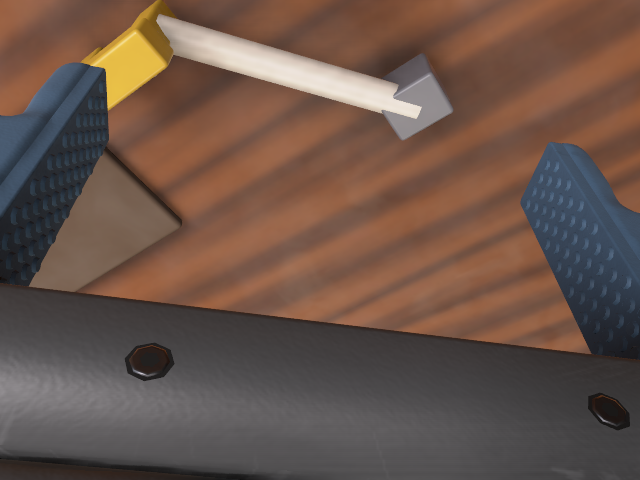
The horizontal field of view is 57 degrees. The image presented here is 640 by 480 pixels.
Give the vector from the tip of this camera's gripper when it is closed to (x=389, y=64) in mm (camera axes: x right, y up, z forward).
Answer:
(34, 66, 156)

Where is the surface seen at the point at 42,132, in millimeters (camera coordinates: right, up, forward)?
(-53, 20, 112)

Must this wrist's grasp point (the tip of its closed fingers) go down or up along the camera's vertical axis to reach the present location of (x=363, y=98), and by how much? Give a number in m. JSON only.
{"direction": "up", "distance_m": 0.042}

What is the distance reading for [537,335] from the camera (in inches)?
17.26

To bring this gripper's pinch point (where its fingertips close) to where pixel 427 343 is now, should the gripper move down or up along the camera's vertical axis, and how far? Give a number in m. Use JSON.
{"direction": "down", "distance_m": 0.038}

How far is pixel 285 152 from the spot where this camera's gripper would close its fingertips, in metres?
0.19

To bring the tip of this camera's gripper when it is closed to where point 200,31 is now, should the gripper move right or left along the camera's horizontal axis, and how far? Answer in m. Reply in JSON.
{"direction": "left", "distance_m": 0.056}

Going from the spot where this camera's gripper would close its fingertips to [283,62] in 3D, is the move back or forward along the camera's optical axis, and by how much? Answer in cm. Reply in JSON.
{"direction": "forward", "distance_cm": 12.0}

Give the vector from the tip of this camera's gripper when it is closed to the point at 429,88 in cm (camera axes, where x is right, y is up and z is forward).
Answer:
(4.9, 4.6, 12.7)

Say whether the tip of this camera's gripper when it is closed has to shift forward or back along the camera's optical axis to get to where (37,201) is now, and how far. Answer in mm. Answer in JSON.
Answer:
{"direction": "back", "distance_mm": 46}

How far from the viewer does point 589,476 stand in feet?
0.19

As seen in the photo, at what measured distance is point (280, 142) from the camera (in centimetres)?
33.4

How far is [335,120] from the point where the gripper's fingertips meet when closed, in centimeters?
18.0

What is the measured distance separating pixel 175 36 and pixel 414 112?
0.12 meters

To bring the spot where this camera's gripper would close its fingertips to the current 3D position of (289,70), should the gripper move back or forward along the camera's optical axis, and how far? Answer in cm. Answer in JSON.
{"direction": "forward", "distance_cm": 12.0}

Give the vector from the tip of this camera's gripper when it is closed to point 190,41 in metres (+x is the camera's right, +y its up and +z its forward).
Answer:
(-0.060, 0.063, 0.112)

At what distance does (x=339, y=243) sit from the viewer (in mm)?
381

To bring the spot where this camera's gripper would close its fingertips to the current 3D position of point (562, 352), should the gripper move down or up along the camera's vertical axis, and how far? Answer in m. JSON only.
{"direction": "down", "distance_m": 0.039}
